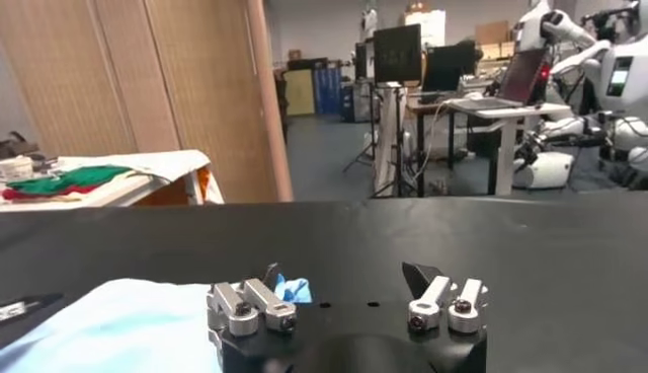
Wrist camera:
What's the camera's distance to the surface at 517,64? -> 65.3 inches
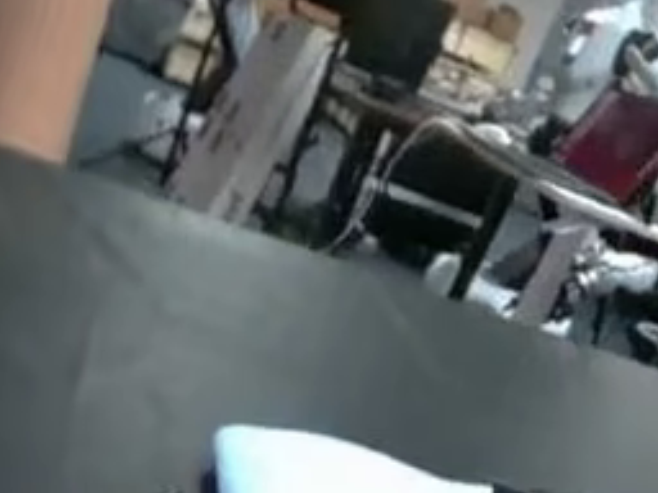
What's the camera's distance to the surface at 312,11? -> 89.6 inches
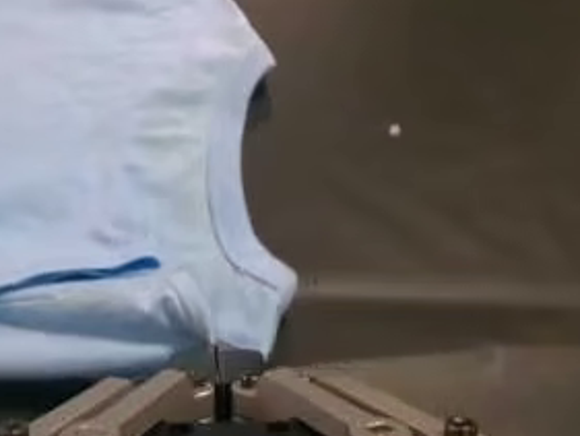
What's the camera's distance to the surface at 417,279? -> 12.1 inches
